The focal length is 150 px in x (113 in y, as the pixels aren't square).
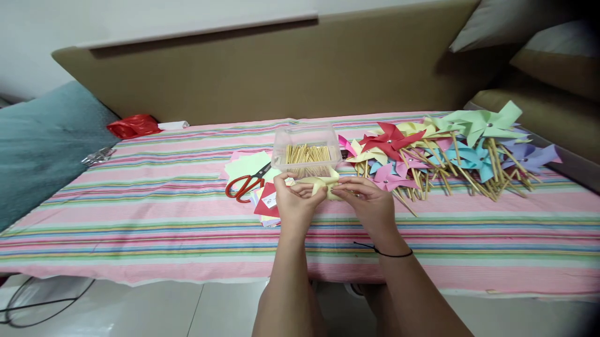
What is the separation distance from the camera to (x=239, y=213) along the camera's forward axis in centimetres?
37.1

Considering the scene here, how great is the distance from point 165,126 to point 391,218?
971 millimetres

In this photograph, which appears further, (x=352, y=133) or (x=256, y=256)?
(x=352, y=133)

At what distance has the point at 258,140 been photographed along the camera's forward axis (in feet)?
1.856

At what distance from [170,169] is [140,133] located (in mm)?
417

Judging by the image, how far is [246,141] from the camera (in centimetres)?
56.6

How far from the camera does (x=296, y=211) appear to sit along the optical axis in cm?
21.8

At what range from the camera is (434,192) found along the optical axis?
368 millimetres

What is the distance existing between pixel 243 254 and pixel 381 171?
1.309 feet

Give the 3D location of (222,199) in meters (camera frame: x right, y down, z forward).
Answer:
(-0.193, 0.108, 0.402)

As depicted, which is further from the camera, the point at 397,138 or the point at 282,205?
the point at 397,138

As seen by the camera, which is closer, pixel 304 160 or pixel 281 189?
pixel 281 189

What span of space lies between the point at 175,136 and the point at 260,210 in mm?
635

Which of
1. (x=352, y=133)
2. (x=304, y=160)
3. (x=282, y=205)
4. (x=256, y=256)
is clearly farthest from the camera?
(x=352, y=133)

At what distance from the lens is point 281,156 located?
484 millimetres

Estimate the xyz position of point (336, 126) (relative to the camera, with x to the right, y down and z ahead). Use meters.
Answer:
(0.161, -0.218, 0.574)

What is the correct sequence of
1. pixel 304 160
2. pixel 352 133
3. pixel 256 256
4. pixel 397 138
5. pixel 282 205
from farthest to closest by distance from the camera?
pixel 352 133
pixel 304 160
pixel 397 138
pixel 256 256
pixel 282 205

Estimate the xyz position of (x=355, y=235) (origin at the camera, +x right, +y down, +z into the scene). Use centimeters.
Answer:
(12.9, 18.3, 31.3)

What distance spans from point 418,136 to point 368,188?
0.764 ft

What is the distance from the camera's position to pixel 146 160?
0.553 meters

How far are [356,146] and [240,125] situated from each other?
50.2 centimetres

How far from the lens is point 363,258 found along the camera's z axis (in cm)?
28.5

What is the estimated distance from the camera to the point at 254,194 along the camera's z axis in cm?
36.6
